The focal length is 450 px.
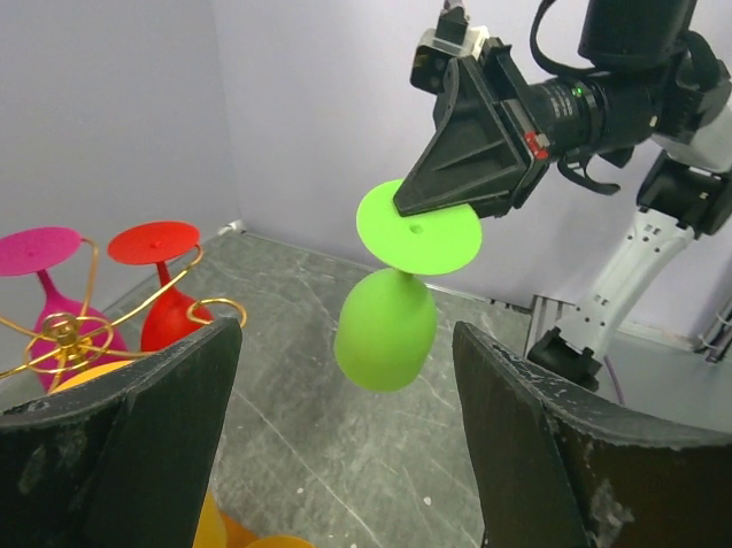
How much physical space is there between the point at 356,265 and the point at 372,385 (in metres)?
0.616

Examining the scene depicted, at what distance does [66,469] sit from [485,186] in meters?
0.254

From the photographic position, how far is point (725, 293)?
2.453 ft

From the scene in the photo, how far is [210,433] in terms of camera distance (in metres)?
0.122

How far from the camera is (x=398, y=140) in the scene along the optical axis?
33.04 inches

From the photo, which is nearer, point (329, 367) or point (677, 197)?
point (677, 197)

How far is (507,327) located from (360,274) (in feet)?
1.023

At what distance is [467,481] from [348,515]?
15.8 centimetres

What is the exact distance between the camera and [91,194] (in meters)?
0.741

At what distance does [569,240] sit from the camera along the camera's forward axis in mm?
808

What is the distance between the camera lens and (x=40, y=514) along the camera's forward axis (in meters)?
0.060

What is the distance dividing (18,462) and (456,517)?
574 millimetres

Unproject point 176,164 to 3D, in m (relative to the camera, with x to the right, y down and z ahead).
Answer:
(-0.375, -0.216, 0.886)

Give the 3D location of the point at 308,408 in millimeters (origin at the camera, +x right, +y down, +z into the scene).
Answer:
(-84, 198, 660)

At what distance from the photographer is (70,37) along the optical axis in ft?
2.089

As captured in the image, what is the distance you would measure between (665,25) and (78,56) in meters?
0.737

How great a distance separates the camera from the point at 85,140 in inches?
27.67

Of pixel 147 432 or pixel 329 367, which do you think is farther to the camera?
pixel 329 367

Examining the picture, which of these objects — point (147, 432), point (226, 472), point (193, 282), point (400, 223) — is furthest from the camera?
point (193, 282)

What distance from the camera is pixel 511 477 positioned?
0.313 feet

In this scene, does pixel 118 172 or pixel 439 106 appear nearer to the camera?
pixel 439 106

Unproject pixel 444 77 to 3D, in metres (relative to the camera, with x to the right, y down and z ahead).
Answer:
(0.056, -0.140, 0.320)

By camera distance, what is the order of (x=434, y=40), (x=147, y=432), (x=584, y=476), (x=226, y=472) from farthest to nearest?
1. (x=226, y=472)
2. (x=434, y=40)
3. (x=147, y=432)
4. (x=584, y=476)
